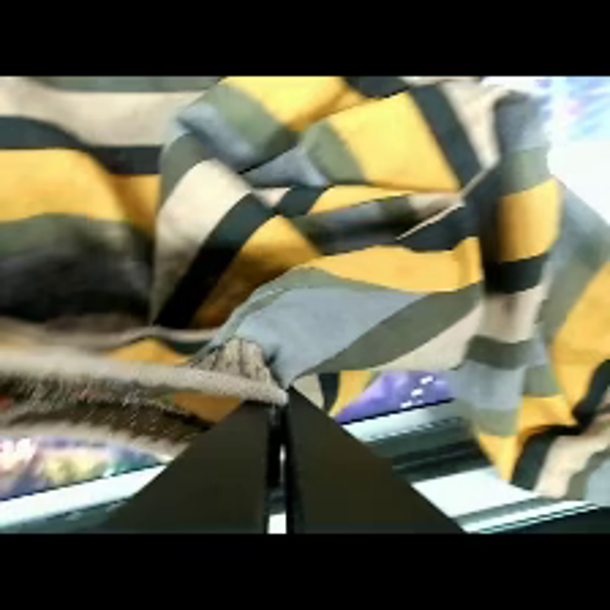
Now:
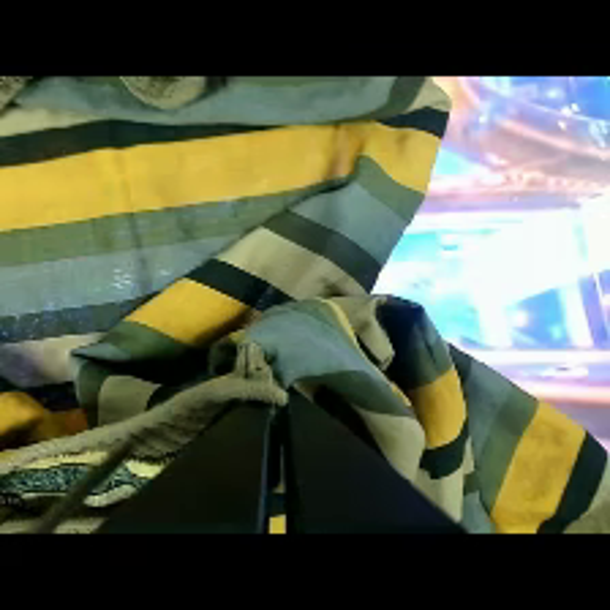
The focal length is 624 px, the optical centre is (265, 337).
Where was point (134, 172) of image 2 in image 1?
out of view
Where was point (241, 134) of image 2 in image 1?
out of view
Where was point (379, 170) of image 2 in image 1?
out of view
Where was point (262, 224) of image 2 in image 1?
out of view
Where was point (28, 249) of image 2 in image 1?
out of view
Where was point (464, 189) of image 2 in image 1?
out of view
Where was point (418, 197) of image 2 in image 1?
out of view
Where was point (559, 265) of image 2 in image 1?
out of view
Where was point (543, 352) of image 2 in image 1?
out of view
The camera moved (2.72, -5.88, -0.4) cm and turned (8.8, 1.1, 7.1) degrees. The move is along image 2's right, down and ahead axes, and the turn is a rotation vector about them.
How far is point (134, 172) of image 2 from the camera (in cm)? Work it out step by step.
Same point in image 1: out of view, so can't triangulate
Depth by eye ≈ 30.8 cm
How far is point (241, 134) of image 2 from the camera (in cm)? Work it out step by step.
Same point in image 1: out of view, so can't triangulate
Depth by eye ≈ 31.1 cm
